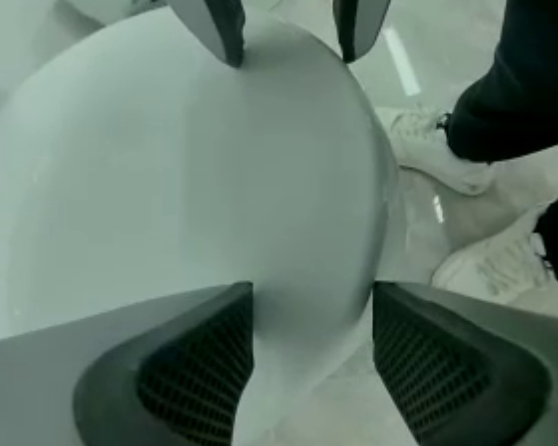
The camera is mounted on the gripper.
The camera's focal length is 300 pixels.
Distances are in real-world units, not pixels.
> Next, the distance between the spot at pixel x=319, y=18 and the spot at pixel x=268, y=100.
~31.8 inches
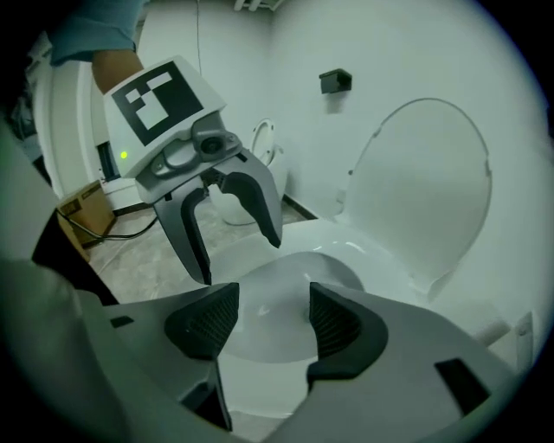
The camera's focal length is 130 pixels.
> Next, the distance between the spot at pixel x=197, y=132 and the spot at pixel x=229, y=206.
~34.2 inches
